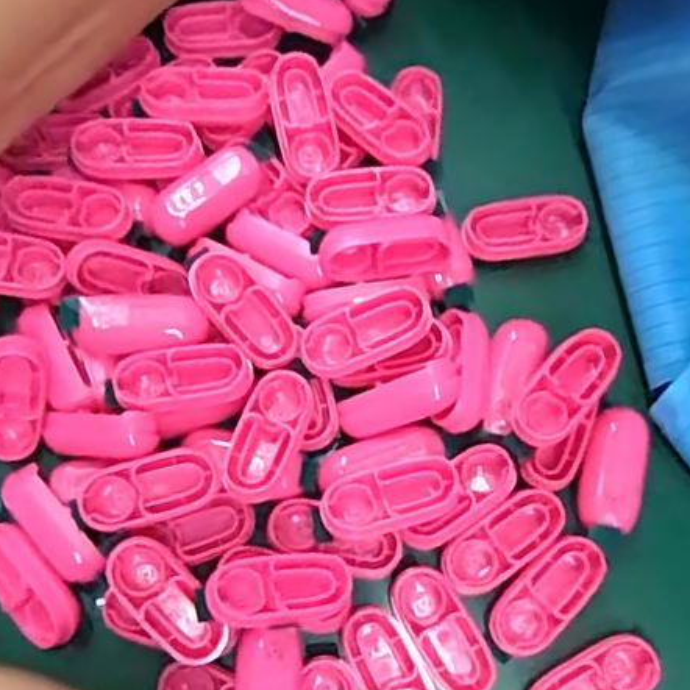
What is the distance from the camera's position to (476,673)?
0.209 meters

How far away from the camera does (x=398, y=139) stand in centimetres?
24.4

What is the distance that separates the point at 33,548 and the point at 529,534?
0.408 feet

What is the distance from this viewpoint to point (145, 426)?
213 millimetres

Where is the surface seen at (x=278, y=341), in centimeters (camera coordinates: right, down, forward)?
(-1.7, -0.1, 22.3)

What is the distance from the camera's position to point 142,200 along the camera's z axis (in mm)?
242

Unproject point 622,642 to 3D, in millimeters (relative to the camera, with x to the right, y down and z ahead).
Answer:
(69, 74, 213)

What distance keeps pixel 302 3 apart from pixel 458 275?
92 mm

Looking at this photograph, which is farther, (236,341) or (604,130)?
(604,130)

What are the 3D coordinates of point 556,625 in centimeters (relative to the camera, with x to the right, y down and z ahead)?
(5.2, 6.9, 21.2)

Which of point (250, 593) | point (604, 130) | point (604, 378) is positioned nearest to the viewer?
point (250, 593)

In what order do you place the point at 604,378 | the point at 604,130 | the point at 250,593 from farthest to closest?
the point at 604,130, the point at 604,378, the point at 250,593

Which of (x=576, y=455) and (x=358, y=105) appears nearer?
(x=576, y=455)

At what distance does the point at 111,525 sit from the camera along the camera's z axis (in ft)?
0.683

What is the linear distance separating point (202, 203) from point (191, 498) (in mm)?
78

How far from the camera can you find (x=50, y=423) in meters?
0.222

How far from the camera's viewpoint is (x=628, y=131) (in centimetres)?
24.4

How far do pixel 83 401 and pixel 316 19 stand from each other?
0.421ft

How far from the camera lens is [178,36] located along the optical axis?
264mm

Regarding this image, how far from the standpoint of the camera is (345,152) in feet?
0.814

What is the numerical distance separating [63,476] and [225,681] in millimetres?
65

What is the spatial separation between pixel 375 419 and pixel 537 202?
0.078m

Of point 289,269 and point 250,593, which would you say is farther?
point 289,269
